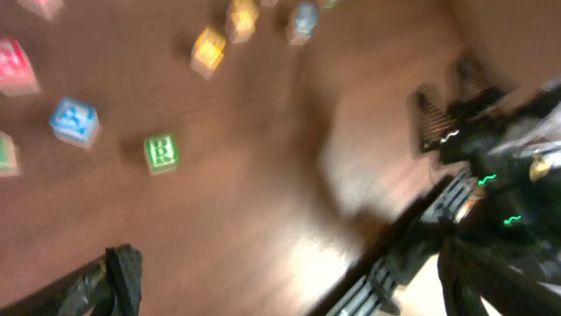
(1) If the picture were mirrored horizontally, on which side of the blue cube at <74, 123> would the green cube at <160, 147> show up, left or right? Format: JSON
Solution: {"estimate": "left"}
(2) Would the centre of the photo get closer to the green cube at <160, 147> if the green cube at <160, 147> were nudged slightly leftward? Format: JSON
Solution: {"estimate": "no"}
